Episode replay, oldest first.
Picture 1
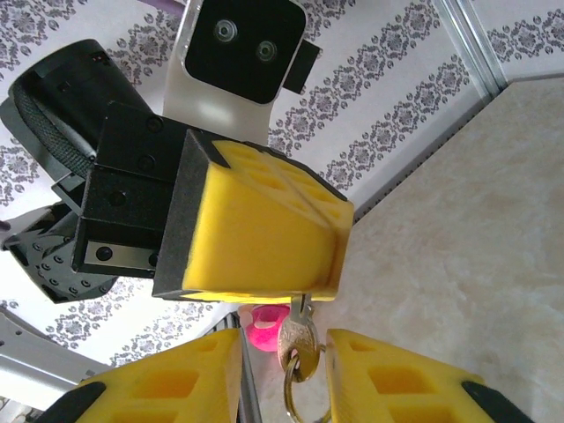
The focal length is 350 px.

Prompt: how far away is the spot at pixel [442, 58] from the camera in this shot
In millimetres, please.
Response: approx. 692 mm

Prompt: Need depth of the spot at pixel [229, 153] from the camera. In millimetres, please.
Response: approx. 104 mm

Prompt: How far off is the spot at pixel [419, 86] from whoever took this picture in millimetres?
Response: approx. 698 mm

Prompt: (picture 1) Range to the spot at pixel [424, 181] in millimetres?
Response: approx. 619 mm

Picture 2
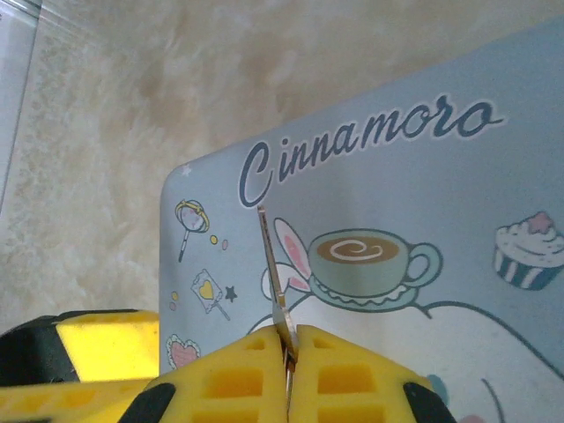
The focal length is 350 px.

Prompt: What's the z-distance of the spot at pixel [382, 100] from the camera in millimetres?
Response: approx. 99 mm

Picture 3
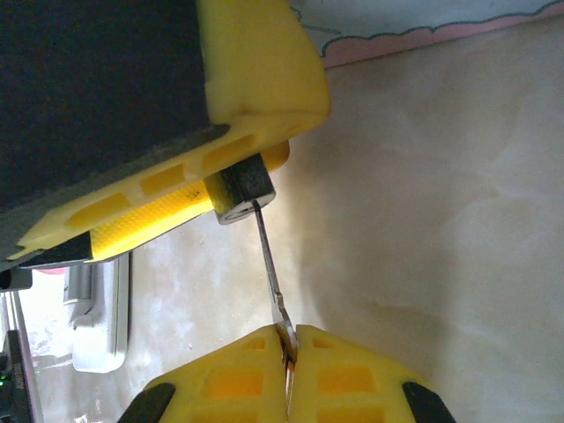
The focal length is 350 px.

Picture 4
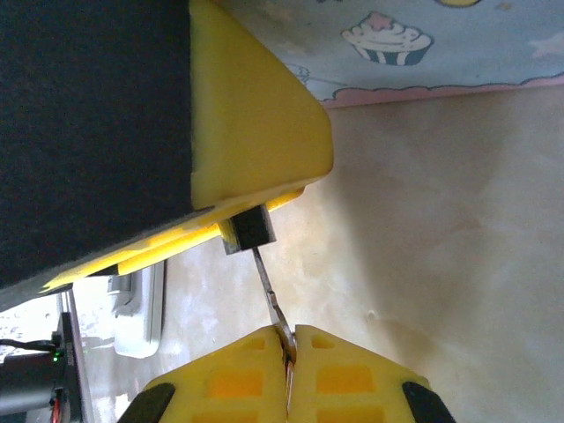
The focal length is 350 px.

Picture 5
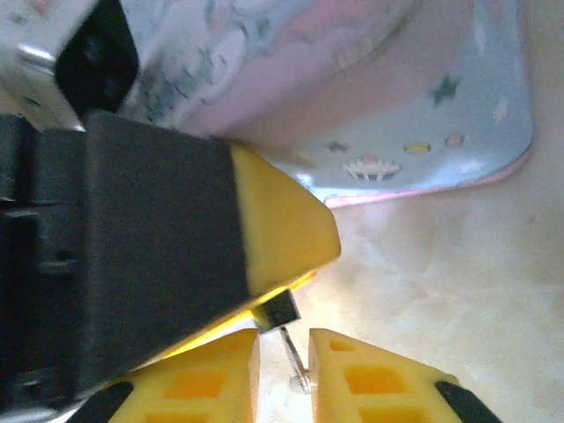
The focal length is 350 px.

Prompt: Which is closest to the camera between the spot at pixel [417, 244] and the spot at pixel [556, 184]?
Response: the spot at pixel [556, 184]

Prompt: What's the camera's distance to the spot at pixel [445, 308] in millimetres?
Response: approx. 108 mm

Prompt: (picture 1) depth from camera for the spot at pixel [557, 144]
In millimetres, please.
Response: approx. 471 mm

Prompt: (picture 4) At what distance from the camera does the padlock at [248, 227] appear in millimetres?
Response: approx. 73 mm

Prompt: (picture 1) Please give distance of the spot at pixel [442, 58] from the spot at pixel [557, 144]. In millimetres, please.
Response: approx. 316 mm

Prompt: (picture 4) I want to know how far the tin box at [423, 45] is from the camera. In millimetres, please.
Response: approx. 63 mm

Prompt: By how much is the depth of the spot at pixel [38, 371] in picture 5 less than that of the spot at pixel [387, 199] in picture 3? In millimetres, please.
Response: 25 mm

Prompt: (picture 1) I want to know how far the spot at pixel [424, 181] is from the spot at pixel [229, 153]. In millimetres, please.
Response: approx. 584 mm

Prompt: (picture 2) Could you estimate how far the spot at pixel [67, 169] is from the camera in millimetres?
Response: approx. 396 mm

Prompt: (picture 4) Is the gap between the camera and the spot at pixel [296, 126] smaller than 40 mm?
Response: no

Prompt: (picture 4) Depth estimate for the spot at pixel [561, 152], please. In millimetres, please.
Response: approx. 67 mm

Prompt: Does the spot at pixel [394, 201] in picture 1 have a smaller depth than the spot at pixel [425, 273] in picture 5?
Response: no

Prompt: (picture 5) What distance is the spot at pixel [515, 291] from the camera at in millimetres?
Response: approx. 96 mm

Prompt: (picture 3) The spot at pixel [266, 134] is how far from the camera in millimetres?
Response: approx. 63 mm

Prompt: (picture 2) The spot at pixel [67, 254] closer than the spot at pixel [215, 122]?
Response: no

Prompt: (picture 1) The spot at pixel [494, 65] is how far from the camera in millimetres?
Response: approx. 687 mm

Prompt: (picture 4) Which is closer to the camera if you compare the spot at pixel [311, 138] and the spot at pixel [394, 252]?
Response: the spot at pixel [311, 138]

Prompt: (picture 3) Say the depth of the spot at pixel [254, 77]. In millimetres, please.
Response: approx. 51 mm

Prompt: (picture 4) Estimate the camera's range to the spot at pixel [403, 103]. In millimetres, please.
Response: approx. 97 mm

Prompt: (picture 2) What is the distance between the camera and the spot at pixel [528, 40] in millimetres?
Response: approx. 81 mm

